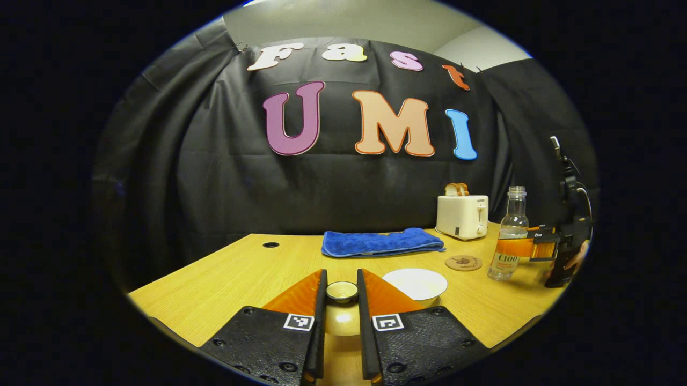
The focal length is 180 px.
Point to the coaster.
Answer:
[463,262]

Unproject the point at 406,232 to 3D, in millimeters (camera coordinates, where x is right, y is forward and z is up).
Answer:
(207, 516, -129)

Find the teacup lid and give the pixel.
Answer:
(342, 291)

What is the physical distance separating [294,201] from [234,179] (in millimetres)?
270

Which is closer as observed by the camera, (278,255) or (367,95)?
(278,255)

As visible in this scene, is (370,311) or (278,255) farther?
(278,255)

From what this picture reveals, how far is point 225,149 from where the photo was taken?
0.554 metres

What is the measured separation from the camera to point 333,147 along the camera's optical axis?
606 millimetres

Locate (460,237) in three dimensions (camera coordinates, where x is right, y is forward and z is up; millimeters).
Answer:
(380, 446, -147)

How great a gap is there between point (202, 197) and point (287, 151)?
413 millimetres

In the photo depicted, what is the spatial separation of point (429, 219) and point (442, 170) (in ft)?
0.772

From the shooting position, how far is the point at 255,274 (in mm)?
282

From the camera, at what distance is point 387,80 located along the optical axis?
60.3cm

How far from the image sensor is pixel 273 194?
613 mm

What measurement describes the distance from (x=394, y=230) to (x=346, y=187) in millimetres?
266

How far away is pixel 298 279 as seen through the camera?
0.284 meters

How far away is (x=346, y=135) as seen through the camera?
1.981 feet

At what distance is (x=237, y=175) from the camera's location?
584mm

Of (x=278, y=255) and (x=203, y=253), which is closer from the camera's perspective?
(x=278, y=255)
